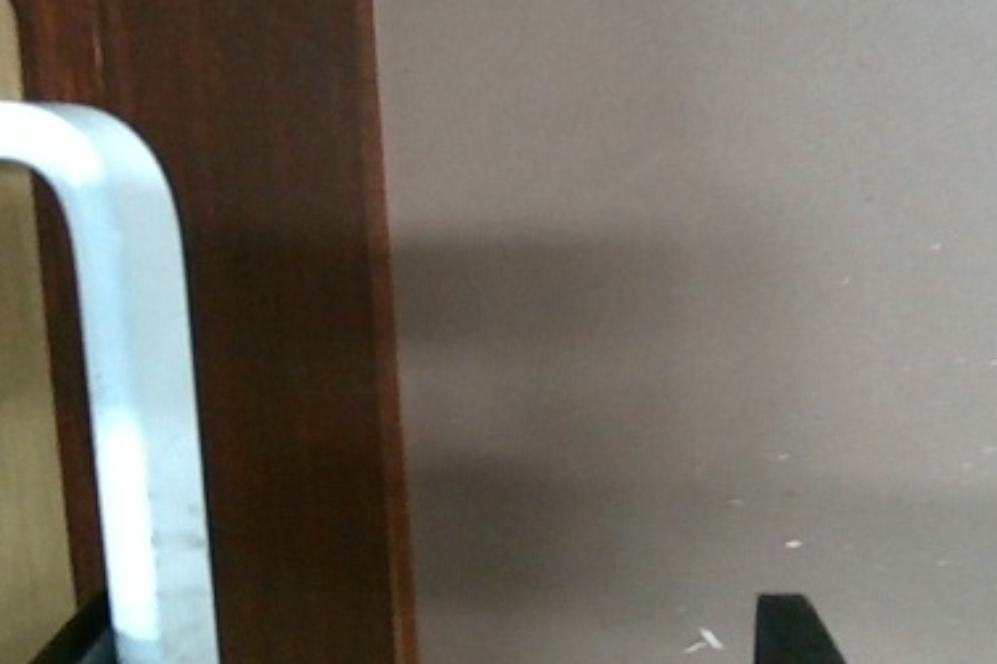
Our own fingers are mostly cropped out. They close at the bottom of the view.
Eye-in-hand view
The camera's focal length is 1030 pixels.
Operator: What translation, sideways and vertical only, points the jaws at the white bar handle @ column 101, row 170?
[a] 4.2cm left; 7.6cm down [b] 4.2cm left; 7.6cm up [c] 4.2cm right; 7.6cm up [d] 4.2cm right; 7.6cm down
Robot: b
